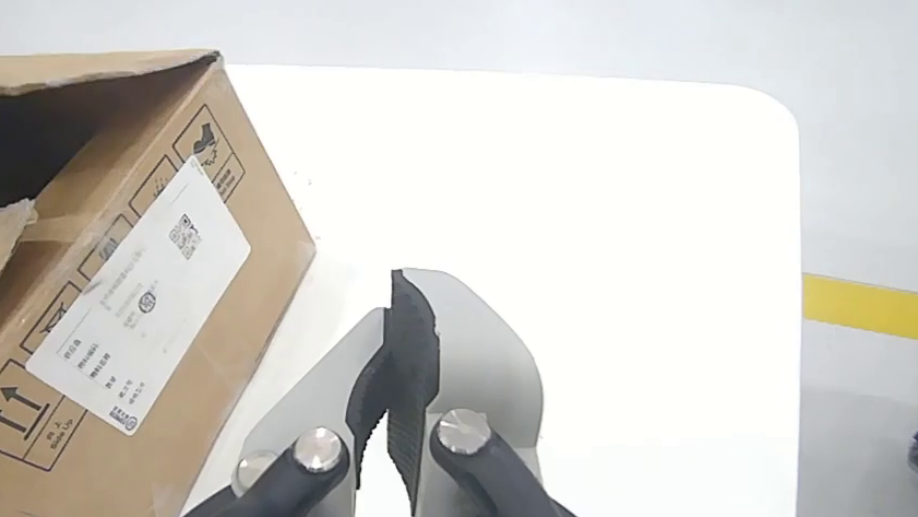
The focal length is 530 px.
The box at column 31, row 314 and the white label at column 123, row 338 are 0.05 m apart.
End to end, the white label at column 123, row 338 spans about 0.13 m.
The estimated depth of the white label at column 123, row 338 from the camera is 0.25 m.
The range from the camera to the box at column 31, row 314 is 0.21 m.
